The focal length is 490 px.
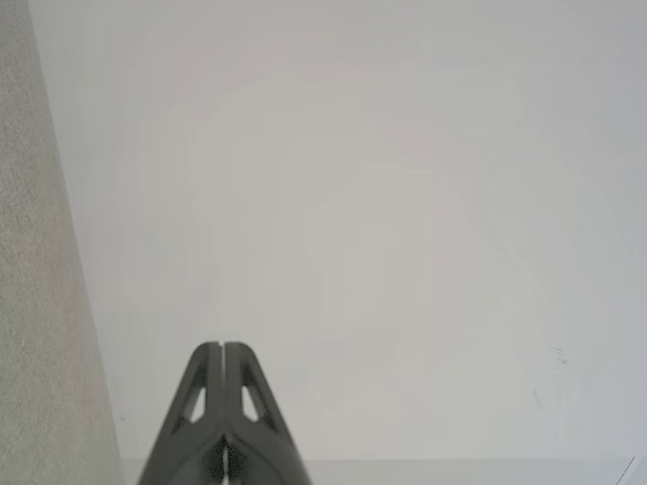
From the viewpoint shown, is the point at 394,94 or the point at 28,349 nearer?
the point at 28,349

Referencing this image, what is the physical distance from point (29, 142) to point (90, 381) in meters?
0.212

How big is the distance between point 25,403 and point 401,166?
1.210 ft

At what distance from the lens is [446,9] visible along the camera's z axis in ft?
1.419

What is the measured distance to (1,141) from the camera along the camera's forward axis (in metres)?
0.259

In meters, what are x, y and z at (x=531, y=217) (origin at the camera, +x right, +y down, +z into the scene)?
(0.198, -0.023, 0.523)

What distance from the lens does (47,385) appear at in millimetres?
297

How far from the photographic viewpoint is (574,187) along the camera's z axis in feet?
1.691

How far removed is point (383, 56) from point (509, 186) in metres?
0.175

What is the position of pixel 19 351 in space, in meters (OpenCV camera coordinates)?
(-0.180, 0.065, 0.262)

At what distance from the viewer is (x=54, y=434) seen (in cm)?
30.1

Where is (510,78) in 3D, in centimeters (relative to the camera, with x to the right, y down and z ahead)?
(15.6, -14.0, 46.4)

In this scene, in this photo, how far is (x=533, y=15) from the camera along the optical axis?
44.7cm

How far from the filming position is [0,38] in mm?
268

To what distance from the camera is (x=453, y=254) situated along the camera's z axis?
53.0 centimetres

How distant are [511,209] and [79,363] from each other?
42.3 cm

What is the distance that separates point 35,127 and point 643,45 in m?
0.491

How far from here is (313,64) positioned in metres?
0.433

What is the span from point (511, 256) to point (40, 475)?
0.468m

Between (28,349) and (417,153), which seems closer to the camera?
(28,349)
